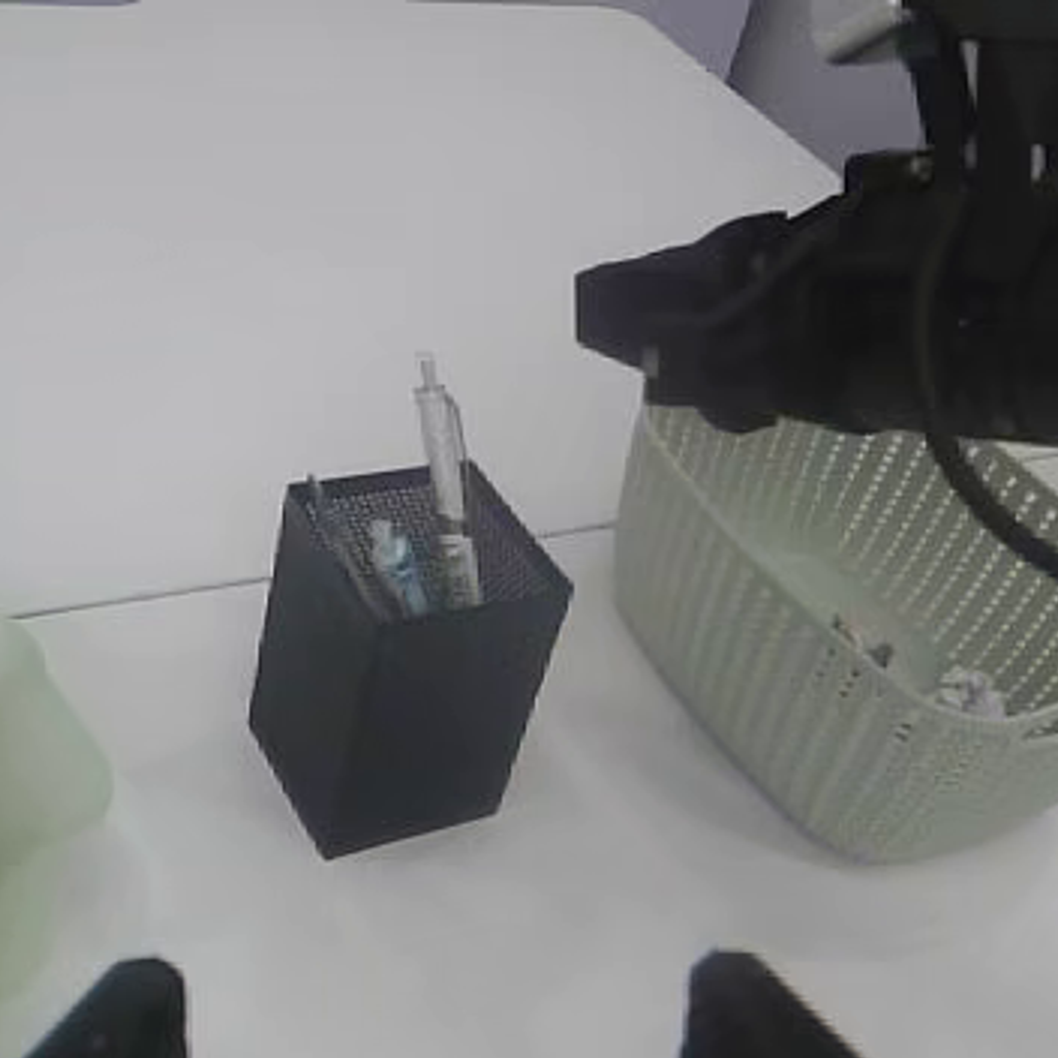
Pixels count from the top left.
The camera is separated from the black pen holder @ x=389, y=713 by 46 centimeters.
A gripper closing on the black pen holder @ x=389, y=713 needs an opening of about 10 centimeters.
